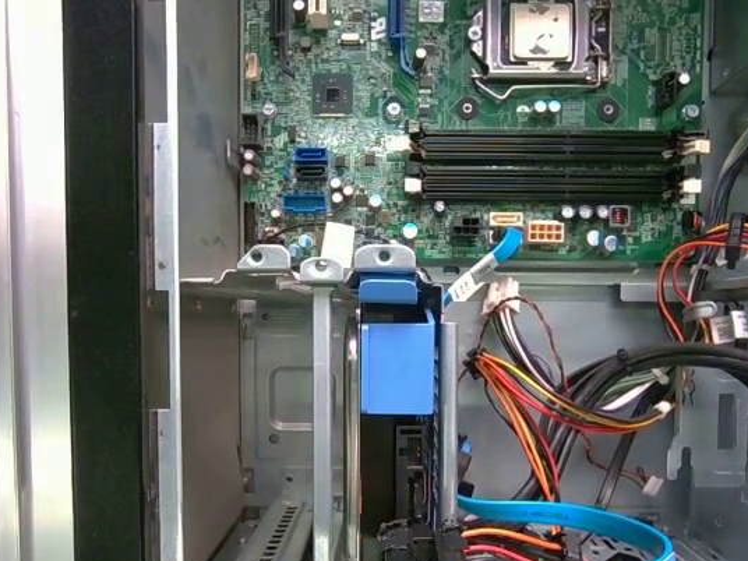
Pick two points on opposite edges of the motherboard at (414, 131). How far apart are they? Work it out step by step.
True span: about 24.0 cm
Endpoints: (242, 131), (698, 131)
Apparent span = 698 - 242 = 456 px
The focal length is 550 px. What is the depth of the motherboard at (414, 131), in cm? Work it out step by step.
Distance from the camera = focal length * true span / apparent span = 550 * 24.0 / 456 = 28.9 cm
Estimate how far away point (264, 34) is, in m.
0.296
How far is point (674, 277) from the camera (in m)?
0.284
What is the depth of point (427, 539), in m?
0.154
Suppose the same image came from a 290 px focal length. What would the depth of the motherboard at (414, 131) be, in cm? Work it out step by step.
Distance from the camera = focal length * true span / apparent span = 290 * 24.0 / 456 = 15.3 cm
